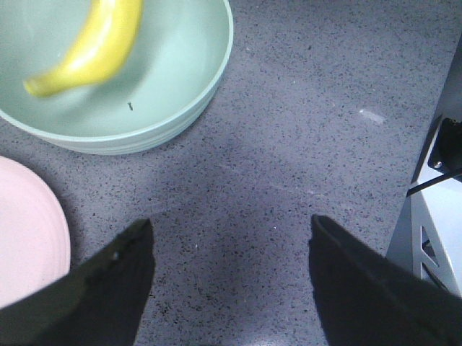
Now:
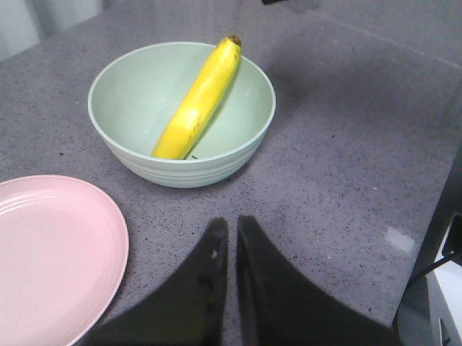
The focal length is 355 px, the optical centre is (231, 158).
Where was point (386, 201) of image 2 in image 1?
[374, 127]
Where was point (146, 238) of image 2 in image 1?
[93, 214]
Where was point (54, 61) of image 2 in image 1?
out of view
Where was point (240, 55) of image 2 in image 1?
out of view
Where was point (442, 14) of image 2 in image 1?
out of view
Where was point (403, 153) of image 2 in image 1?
[394, 60]
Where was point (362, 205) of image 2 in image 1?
[346, 136]
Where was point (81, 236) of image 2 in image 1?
[10, 223]
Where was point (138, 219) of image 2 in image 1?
[80, 190]
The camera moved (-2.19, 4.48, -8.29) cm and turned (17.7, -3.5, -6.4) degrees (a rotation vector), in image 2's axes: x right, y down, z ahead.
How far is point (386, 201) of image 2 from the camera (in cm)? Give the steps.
Match in image 1: (374, 127)
Lens distortion: small
With the camera's turn undone = (374, 127) rotated by (-17.7, 3.5, 6.4) degrees = (401, 257)
Parallax in y = 257 - 201 = 56 px
Pixels from centre = 257 - 158 = 99 px
Depth = (focal length * move down - pixels from centre * move ahead) / parallax = (355 * 4.48 - 99 * (-8.29)) / 56 = (1590.4 - (-820.71)) / 56 = 2411.11 / 56 = 43.1 cm
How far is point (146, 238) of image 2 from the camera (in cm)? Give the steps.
Match in image 1: (93, 214)
Lens distortion: small
With the camera's turn undone = (93, 214) rotated by (-17.7, 3.5, 6.4) degrees = (94, 317)
Parallax in y = 317 - 238 = 79 px
Pixels from centre = 317 - 158 = 159 px
Depth = (focal length * move down - pixels from centre * move ahead) / parallax = (355 * 4.48 - 159 * (-8.29)) / 79 = (1590.4 - (-1318.11)) / 79 = 2908.51 / 79 = 36.8 cm
